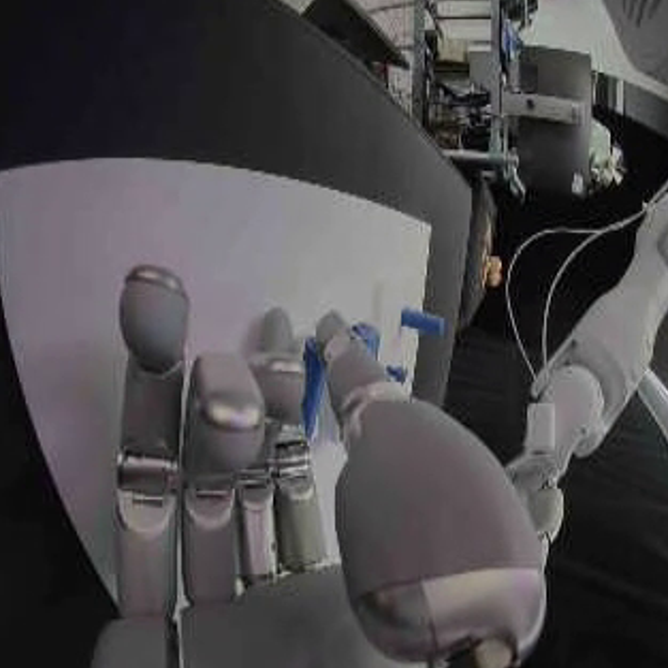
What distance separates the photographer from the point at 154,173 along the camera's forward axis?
88mm

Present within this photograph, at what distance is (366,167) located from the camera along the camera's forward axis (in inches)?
8.54

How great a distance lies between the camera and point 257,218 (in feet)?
0.437

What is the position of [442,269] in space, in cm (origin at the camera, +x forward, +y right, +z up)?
(48.3, 18.7, 9.3)

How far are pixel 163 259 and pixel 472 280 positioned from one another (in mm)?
1607

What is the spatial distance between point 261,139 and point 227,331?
0.253ft

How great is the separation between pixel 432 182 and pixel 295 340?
299 mm

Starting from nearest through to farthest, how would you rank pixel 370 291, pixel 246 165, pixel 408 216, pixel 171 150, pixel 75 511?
1. pixel 75 511
2. pixel 171 150
3. pixel 246 165
4. pixel 370 291
5. pixel 408 216

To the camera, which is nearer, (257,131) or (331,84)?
(257,131)

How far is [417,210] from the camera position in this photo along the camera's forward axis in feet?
1.067

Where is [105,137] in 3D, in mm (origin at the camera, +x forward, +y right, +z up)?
(71, -73, 56)

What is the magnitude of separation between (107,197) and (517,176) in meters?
1.543

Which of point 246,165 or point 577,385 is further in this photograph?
point 577,385

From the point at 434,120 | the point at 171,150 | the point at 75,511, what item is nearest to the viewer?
the point at 75,511

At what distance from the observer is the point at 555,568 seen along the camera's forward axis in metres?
0.739

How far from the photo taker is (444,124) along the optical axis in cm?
122.9

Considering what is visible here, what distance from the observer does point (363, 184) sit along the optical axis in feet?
0.712

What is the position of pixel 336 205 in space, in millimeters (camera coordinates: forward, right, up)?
(187, 2, 68)

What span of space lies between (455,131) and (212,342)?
1.543 meters

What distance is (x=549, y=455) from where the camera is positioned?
0.923ft

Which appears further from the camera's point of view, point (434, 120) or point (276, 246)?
point (434, 120)

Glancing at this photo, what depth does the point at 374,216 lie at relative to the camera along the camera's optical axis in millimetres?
235

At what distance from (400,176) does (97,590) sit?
330 millimetres
